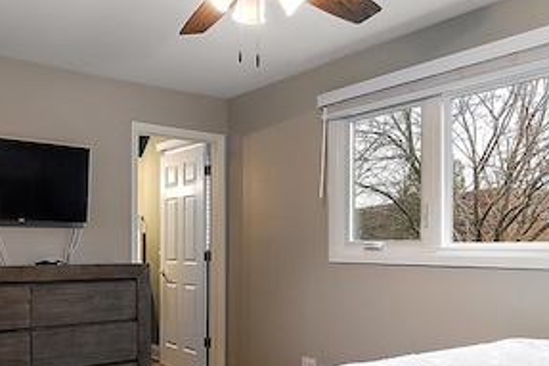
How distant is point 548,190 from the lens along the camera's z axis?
9.43 feet

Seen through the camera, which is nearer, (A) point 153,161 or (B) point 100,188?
(B) point 100,188

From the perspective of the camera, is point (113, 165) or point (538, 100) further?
point (113, 165)

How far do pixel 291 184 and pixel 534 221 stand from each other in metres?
1.63

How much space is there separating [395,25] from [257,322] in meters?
2.27

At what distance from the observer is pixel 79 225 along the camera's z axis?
3.69 meters

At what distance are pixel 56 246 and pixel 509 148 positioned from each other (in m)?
2.77

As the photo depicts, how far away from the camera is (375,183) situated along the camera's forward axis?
3.64m

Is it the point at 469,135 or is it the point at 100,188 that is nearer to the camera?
the point at 469,135

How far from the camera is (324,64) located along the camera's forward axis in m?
3.89

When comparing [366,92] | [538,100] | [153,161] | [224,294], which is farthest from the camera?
[153,161]

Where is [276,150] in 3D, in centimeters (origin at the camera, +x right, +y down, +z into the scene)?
(-1, -23, 419)

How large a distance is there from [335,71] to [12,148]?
2135 mm

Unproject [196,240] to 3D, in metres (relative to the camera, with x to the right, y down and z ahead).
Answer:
(-0.69, 0.50, 4.73)

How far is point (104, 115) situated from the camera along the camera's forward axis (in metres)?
3.92

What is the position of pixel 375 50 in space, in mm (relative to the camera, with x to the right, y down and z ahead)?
(591, -784, 3582)

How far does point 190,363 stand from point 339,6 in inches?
137

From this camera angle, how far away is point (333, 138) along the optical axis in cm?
380

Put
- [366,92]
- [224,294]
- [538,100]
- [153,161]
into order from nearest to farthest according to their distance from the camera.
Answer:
[538,100] → [366,92] → [224,294] → [153,161]

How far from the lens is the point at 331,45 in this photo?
3.54 metres

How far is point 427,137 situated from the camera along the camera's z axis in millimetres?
3335

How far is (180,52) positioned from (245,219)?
1452mm

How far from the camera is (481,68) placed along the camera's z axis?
3.04m
